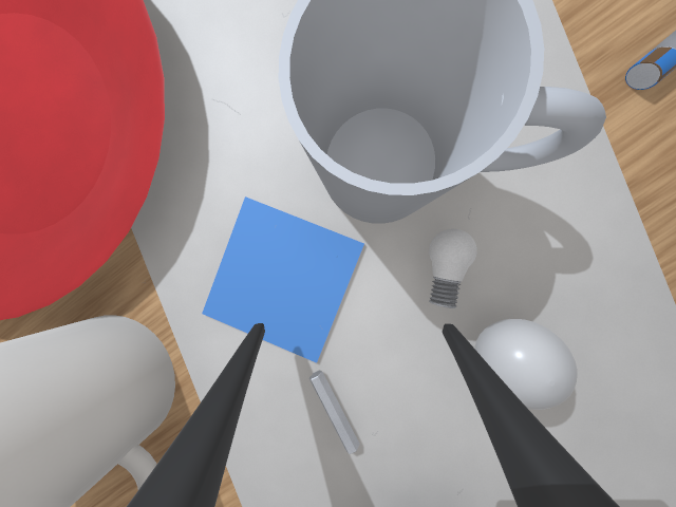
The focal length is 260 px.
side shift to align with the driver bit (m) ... 0.010 left
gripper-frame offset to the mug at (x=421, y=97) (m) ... 0.032 right, then 0.100 up, then 0.047 forward
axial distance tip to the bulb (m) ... 0.013
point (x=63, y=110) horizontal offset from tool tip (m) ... 0.173 left
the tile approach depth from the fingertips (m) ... 0.031
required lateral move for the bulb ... right
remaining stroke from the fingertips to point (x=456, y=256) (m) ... 0.013
